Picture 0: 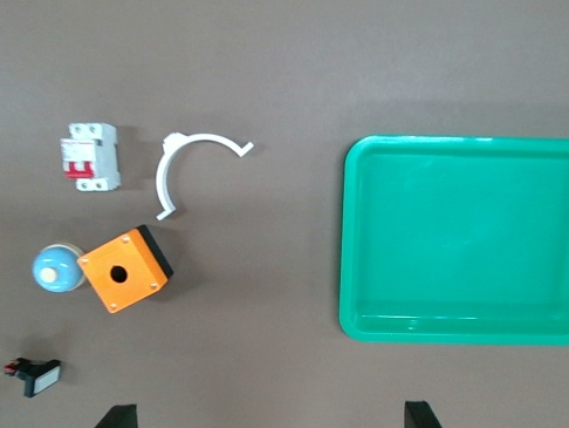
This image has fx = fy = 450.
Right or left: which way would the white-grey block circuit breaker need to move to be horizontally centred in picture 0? Right.
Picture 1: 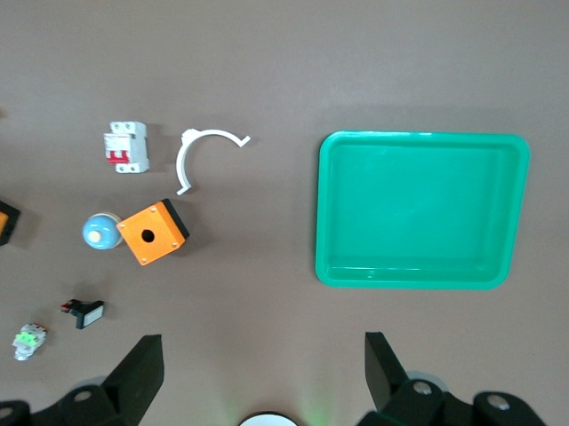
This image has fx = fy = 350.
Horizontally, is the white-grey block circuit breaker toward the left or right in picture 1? Left.
